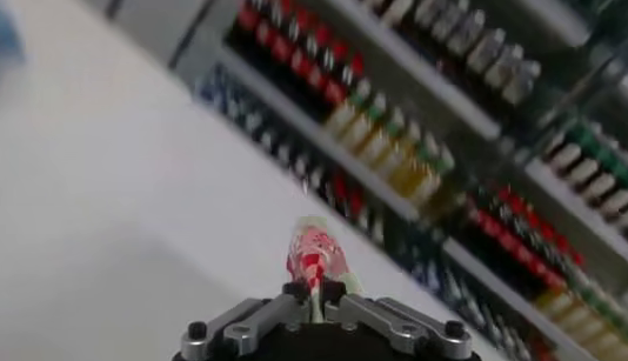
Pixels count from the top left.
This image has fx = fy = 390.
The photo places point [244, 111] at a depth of 1.31 m.
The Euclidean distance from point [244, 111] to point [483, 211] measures 0.86 m.
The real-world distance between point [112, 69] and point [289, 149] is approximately 0.93 m.
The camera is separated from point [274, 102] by 1.22 m.
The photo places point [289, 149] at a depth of 1.40 m.
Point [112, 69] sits 0.49 m from the camera.
